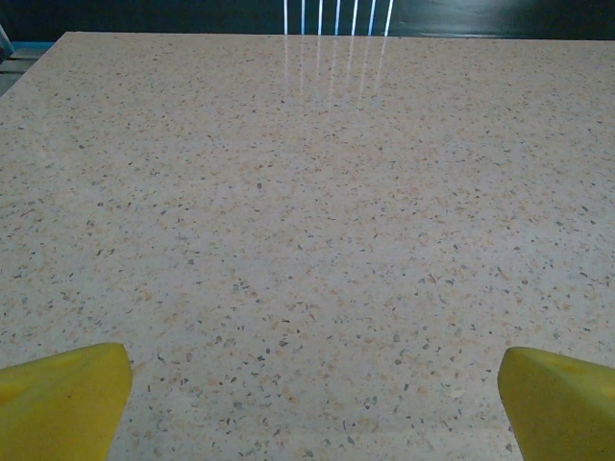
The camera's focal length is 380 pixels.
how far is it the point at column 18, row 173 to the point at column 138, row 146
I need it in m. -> 0.079 m
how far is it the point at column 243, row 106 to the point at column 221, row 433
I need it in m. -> 0.246 m
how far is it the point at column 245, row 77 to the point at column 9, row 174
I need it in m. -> 0.201 m
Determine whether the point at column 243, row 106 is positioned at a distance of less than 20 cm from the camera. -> no
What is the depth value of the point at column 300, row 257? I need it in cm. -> 20.8 cm
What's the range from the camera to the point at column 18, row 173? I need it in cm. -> 25.0 cm
